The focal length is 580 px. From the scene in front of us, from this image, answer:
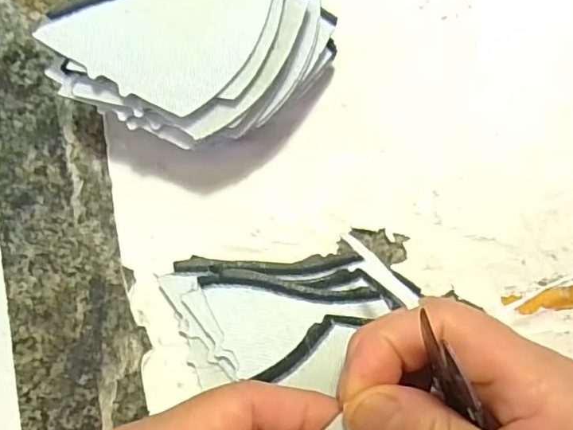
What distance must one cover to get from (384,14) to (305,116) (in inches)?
2.44

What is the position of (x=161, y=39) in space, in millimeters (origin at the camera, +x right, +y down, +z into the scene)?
(-48, -67, 227)

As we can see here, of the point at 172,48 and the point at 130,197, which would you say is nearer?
the point at 172,48

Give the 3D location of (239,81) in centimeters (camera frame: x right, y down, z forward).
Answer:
(-1.8, -5.1, 22.7)

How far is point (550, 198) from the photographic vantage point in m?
0.271

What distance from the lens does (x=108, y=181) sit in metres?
0.265

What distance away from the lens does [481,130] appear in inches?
10.87

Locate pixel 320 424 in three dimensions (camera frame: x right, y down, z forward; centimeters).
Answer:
(1.1, 7.0, 18.9)

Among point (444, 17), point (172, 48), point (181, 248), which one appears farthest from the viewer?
point (444, 17)

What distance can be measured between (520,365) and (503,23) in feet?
0.585

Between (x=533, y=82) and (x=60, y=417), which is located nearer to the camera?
(x=60, y=417)

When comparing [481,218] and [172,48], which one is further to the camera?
[481,218]

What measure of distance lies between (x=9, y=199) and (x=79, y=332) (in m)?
0.070

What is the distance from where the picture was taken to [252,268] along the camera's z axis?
0.251 m

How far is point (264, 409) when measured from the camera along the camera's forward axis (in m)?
0.184

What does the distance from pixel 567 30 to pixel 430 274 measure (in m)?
0.133

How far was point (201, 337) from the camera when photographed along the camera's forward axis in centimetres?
24.4

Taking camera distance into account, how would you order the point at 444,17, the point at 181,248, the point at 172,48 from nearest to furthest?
the point at 172,48 < the point at 181,248 < the point at 444,17

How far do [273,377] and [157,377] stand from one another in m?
0.054

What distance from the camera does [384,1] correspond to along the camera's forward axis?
28.5 cm

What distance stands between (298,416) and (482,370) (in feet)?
0.197

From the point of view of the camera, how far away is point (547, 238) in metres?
0.268

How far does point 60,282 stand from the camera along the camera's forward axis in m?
0.256
